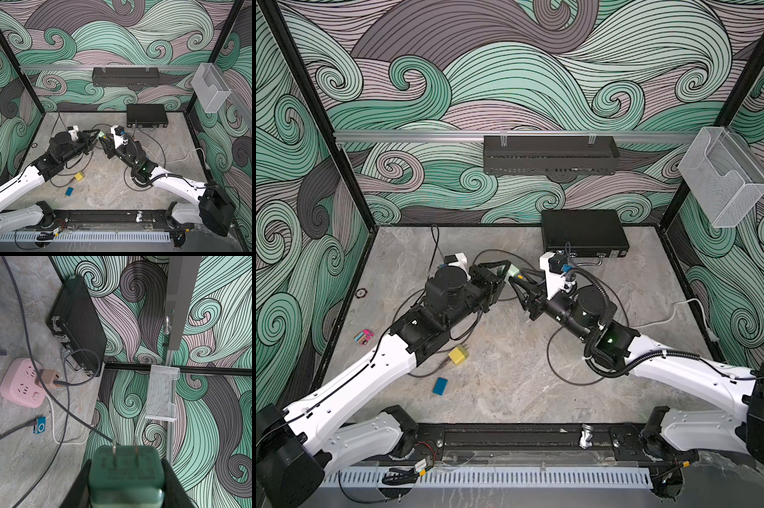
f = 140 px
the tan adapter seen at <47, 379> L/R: left
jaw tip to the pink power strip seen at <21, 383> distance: 322 millimeters
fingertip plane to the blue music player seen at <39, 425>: 240 millimeters
